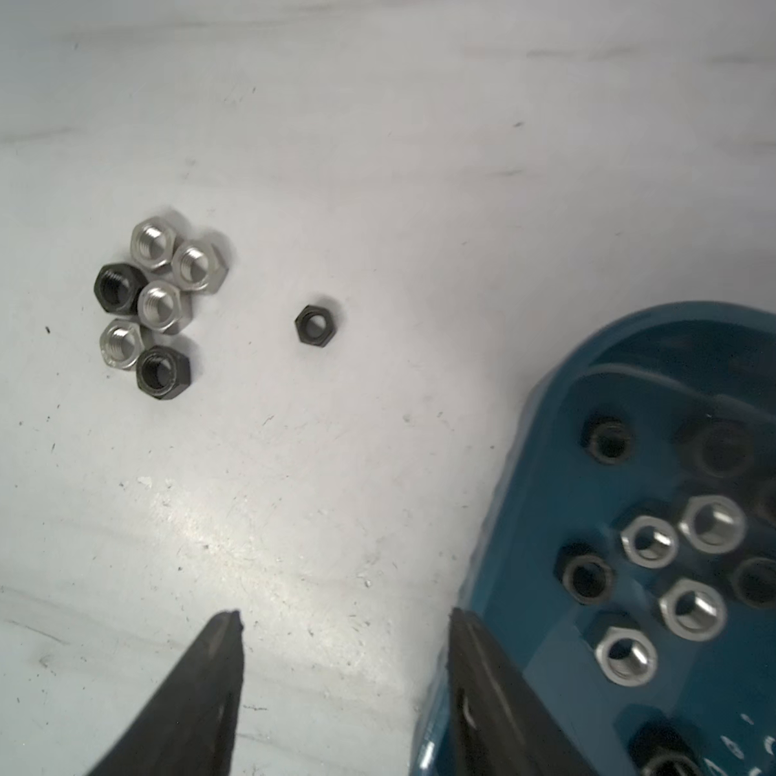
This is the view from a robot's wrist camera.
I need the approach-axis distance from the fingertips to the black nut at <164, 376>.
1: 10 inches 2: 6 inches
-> 2
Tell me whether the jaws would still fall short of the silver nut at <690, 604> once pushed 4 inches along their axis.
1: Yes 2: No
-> 2
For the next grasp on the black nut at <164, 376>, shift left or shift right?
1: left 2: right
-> 1
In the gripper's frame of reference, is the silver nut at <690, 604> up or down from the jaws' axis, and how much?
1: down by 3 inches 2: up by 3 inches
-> 1
